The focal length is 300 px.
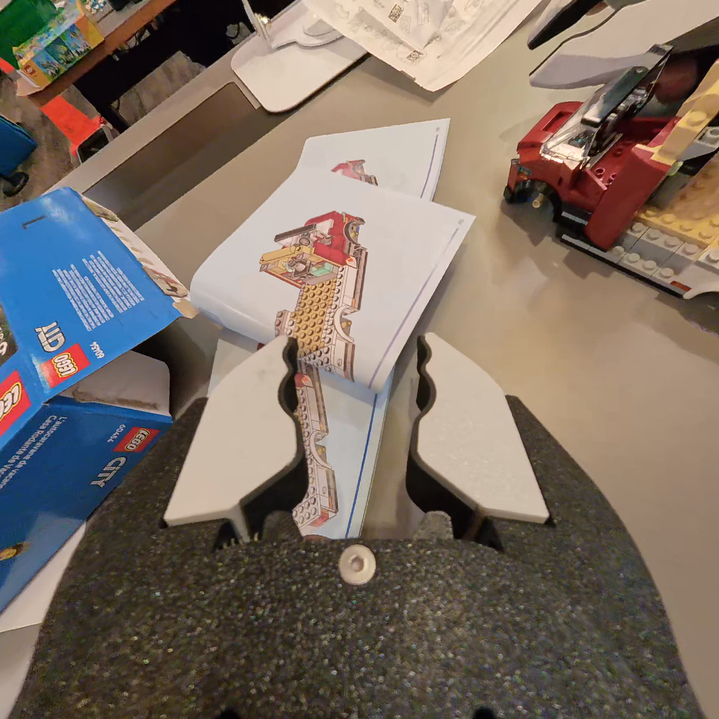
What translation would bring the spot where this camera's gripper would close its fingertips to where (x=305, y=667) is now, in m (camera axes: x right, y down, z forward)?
(-0.006, 0.050, -0.104)

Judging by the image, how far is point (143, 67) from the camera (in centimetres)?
116.0

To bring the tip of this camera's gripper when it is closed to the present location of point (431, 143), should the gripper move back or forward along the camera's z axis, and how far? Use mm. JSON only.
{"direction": "forward", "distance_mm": 89}

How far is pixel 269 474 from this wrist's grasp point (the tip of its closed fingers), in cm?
8.6

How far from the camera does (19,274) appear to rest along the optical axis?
20.2 centimetres

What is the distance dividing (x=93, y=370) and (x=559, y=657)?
205mm

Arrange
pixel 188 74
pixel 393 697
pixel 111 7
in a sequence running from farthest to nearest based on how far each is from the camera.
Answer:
pixel 188 74
pixel 111 7
pixel 393 697

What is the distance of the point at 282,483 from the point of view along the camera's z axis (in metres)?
0.068

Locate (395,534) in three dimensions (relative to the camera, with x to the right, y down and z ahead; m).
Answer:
(0.019, 0.090, 0.156)

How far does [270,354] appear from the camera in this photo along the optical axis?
0.110 meters

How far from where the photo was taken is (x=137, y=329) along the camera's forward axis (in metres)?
0.169

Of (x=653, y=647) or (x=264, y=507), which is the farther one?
(x=264, y=507)

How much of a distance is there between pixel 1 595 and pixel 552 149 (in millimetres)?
424

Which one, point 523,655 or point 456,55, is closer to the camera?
point 523,655

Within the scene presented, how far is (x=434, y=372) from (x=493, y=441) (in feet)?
0.101

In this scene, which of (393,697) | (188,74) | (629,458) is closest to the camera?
(393,697)

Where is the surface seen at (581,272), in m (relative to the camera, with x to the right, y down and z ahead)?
(0.127, -0.050, 0.172)

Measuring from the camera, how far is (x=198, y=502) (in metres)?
0.063

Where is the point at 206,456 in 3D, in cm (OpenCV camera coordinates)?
(-3.7, 2.3, 7.3)

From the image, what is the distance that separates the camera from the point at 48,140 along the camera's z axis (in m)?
2.674

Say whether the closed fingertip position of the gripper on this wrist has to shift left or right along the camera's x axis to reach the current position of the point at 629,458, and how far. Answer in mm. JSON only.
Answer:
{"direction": "right", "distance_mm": 125}

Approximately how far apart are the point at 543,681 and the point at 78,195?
385mm

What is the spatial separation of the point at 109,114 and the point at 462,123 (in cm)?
186.3

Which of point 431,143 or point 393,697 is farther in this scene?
point 431,143

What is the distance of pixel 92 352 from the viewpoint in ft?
0.534

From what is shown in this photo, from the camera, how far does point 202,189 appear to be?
302mm

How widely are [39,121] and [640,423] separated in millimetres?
4771
